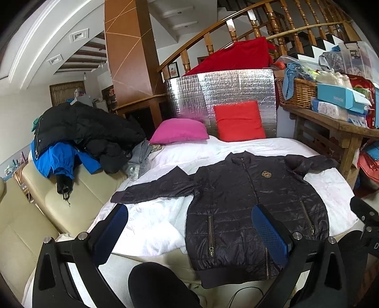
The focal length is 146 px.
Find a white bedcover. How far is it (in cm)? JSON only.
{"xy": [151, 220], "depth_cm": 53.0}
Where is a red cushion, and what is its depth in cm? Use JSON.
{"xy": [239, 120], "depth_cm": 115.5}
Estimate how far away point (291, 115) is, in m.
1.136
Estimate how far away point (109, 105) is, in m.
3.755
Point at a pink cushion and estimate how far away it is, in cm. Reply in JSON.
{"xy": [179, 131], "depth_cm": 95.5}
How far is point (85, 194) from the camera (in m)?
0.591
